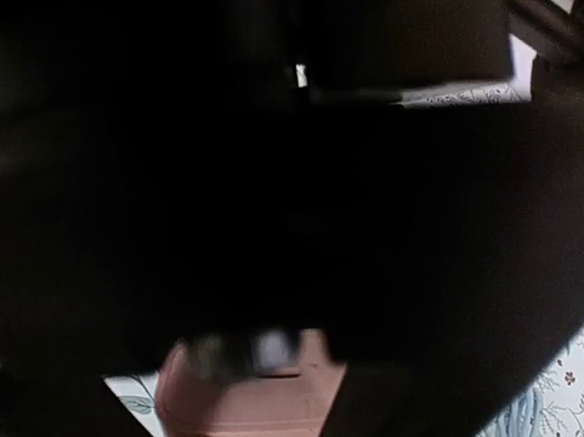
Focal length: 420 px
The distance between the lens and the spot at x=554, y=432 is 33.8 centimetres.
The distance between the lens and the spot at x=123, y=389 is 30.5 centimetres.
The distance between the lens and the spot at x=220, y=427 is 5.6 centimetres.
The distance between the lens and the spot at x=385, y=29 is 3.3 centimetres.
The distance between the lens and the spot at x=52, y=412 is 3.6 centimetres.
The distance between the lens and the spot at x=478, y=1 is 3.1 centimetres.
